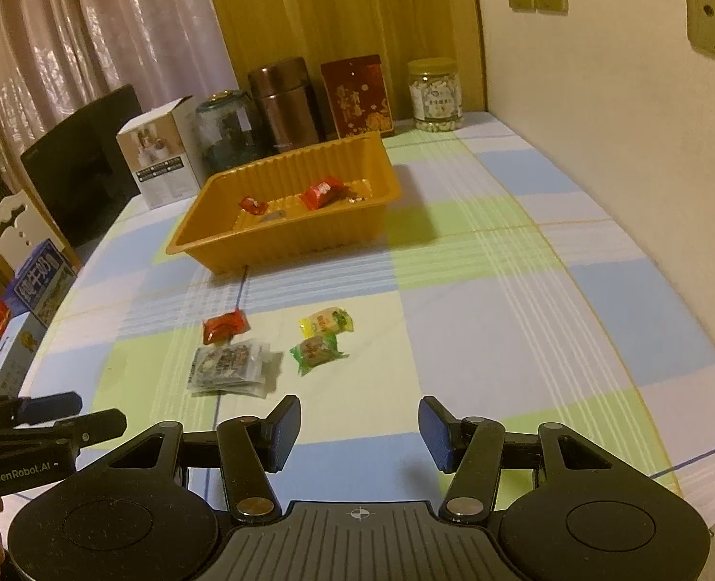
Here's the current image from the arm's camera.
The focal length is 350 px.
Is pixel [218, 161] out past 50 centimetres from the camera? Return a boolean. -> True
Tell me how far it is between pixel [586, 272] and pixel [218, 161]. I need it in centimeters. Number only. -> 62.4
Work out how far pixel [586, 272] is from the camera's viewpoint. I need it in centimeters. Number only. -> 30.9
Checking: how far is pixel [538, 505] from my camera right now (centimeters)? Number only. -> 5.0
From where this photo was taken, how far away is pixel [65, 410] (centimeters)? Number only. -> 18.7
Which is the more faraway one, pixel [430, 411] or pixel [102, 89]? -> pixel [102, 89]
